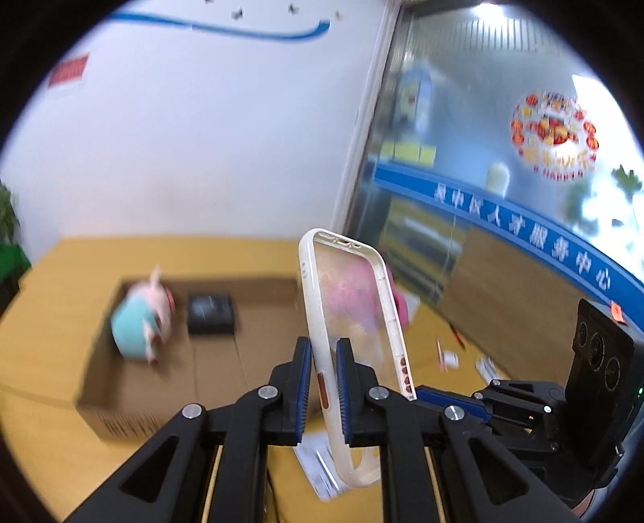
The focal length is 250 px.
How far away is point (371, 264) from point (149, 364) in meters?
0.412

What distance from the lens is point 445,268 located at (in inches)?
30.57

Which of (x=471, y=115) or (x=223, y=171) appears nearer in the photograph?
(x=471, y=115)

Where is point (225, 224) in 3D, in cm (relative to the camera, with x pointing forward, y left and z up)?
(94.4, 40.4, 22.2)

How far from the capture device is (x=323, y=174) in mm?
1019

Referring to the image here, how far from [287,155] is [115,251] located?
0.758 m

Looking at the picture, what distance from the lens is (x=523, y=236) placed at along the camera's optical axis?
51.4 centimetres

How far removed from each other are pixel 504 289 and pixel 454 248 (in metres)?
0.225

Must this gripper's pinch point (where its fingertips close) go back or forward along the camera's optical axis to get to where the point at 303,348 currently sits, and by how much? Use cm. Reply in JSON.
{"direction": "back", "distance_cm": 2.2}

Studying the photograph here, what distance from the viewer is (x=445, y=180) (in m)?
0.742

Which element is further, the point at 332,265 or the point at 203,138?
the point at 203,138

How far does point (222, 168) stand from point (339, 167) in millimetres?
506

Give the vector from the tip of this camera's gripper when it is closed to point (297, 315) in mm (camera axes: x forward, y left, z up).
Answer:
(464, 64, -55)

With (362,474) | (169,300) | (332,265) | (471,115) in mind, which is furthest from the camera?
(471,115)

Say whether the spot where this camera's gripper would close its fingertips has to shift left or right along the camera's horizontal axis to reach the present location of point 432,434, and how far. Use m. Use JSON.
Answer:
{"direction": "right", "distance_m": 0.034}

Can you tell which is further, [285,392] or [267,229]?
[267,229]

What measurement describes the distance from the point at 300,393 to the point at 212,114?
0.980 m

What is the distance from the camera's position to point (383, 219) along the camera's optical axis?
1047mm

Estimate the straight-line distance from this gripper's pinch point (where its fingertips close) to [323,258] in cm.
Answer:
5.7

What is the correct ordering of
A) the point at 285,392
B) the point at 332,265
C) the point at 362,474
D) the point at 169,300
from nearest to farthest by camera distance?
1. the point at 285,392
2. the point at 362,474
3. the point at 332,265
4. the point at 169,300

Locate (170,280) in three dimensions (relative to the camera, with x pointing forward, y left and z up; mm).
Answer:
(465, 336, -3)

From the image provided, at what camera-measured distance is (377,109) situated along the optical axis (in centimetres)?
92.8

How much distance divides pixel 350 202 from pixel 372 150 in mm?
274

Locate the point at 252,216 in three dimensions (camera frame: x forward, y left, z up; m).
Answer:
(0.980, 0.300, 0.259)

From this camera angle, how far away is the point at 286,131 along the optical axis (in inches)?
33.59

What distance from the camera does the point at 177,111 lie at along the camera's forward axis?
0.627 metres

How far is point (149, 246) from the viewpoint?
2.388 ft
